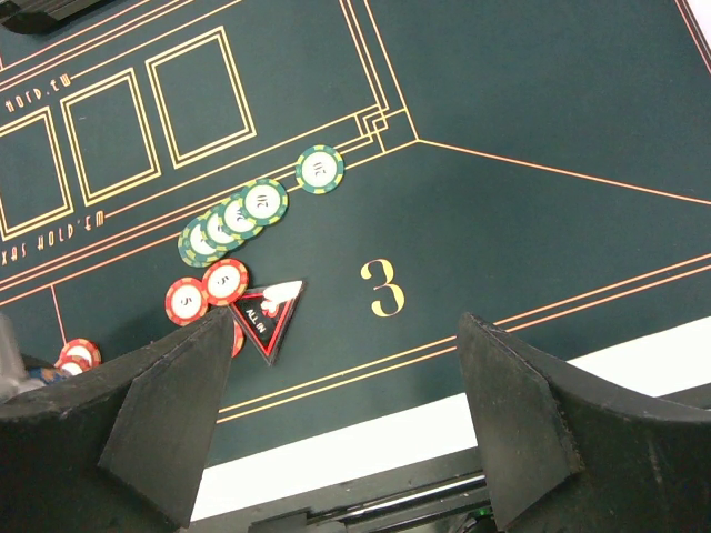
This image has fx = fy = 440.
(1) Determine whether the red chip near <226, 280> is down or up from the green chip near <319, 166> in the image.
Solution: down
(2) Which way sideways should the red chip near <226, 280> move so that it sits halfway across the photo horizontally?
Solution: right
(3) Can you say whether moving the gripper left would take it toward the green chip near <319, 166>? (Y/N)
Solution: Y
